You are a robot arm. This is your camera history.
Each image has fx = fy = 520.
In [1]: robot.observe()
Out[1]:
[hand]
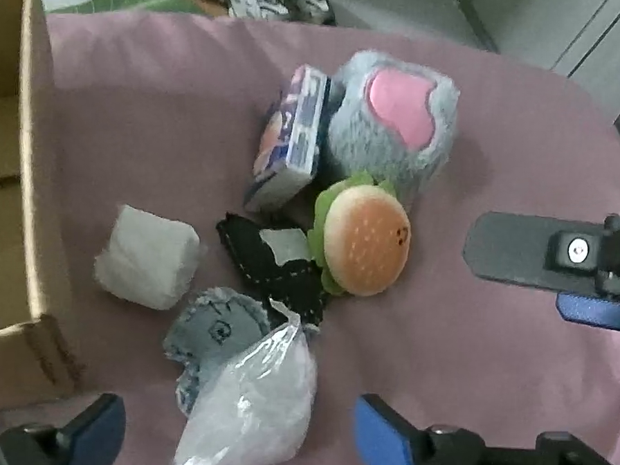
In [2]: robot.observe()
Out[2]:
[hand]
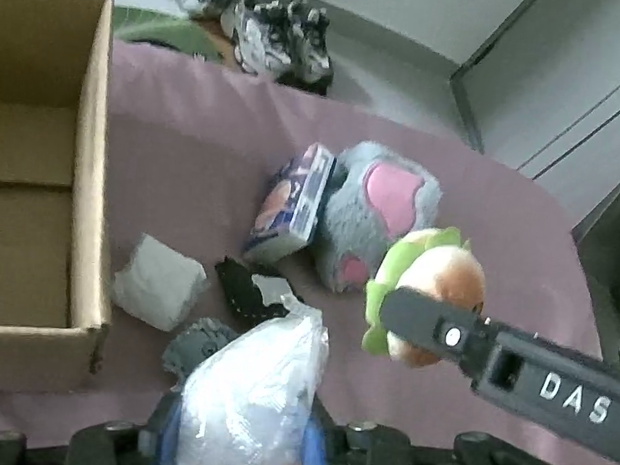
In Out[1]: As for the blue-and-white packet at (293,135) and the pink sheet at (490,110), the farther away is the pink sheet.
